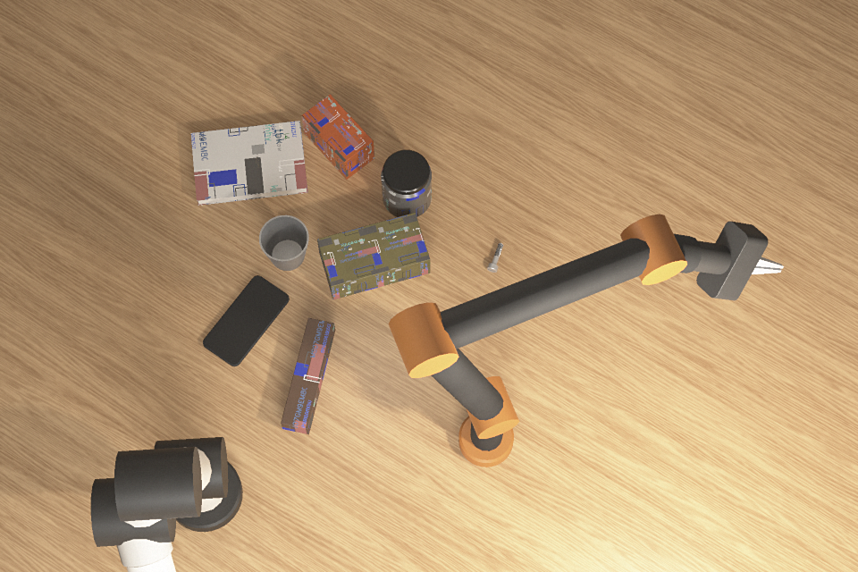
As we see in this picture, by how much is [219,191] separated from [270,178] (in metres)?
0.094

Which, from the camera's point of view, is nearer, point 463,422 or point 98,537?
point 98,537

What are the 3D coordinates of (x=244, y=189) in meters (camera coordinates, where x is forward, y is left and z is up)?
(2.933, 0.330, 0.174)

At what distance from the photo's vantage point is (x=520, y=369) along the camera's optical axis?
2832mm

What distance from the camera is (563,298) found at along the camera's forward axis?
7.372 feet

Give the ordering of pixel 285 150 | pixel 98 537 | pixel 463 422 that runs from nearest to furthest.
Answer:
pixel 98 537, pixel 463 422, pixel 285 150

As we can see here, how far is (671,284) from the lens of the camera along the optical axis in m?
2.888

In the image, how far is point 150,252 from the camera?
2.911m

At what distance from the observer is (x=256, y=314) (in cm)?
286.0

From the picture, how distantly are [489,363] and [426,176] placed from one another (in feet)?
1.118

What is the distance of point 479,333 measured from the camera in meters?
2.190

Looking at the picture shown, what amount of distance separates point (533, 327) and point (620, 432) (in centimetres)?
23.8

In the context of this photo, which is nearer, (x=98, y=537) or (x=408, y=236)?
(x=98, y=537)

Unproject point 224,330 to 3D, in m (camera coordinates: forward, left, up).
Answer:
(2.849, 0.355, -0.077)

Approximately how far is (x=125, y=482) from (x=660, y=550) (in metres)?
0.963

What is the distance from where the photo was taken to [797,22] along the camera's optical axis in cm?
307.7

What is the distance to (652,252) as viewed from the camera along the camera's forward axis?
2306 millimetres

